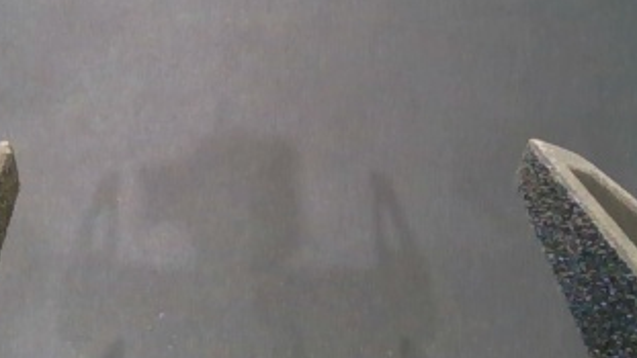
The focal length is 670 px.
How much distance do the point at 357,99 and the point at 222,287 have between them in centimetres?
9.4

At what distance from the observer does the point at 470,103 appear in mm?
279

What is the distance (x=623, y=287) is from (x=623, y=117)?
20.4 cm

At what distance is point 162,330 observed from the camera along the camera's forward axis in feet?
0.74

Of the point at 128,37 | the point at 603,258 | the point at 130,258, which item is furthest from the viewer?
the point at 128,37

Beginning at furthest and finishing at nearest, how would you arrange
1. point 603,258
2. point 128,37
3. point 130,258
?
point 128,37, point 130,258, point 603,258

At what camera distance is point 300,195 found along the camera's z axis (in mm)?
253

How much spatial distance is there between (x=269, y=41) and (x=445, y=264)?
0.11 metres

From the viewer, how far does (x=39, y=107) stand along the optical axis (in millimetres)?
254

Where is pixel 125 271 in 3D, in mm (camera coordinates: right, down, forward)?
(-70, 33, 232)

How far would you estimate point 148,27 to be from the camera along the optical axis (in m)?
0.28

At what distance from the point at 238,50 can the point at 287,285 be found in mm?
102

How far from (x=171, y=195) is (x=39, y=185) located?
0.05m

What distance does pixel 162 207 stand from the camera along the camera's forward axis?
0.24 meters

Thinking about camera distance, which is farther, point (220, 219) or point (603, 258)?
point (220, 219)

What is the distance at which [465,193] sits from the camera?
26.3 centimetres

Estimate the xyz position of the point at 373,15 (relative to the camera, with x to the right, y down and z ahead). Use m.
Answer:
(0.022, -0.070, 0.292)

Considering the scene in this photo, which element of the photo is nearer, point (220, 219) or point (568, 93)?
point (220, 219)

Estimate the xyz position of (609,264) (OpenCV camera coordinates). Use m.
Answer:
(0.041, 0.013, 0.104)

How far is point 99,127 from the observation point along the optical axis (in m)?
0.25

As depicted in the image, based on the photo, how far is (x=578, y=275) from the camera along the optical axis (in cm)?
11.2

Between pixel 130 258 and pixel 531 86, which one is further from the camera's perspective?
pixel 531 86

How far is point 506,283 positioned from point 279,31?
134 millimetres
